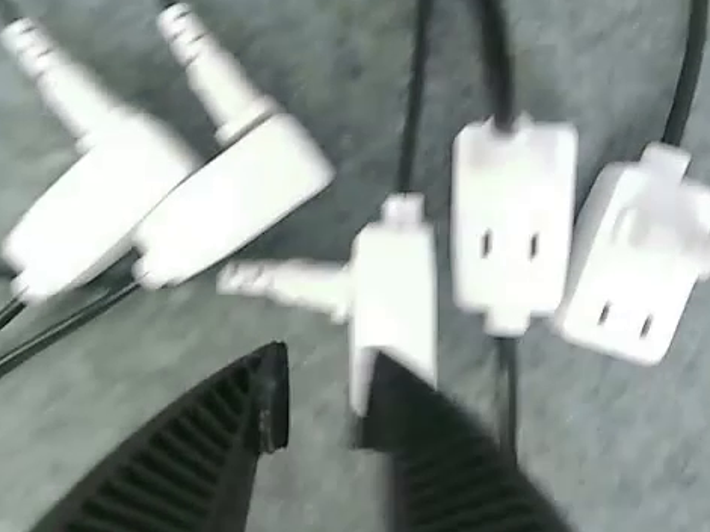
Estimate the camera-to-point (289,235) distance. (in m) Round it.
0.20m.
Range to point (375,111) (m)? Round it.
0.20m.
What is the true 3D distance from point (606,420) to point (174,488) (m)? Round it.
0.15m.
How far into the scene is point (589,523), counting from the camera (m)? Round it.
0.21m.
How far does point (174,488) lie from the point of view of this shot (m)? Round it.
0.09m.
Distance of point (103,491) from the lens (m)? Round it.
0.09m.
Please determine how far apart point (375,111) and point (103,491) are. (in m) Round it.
0.13m.
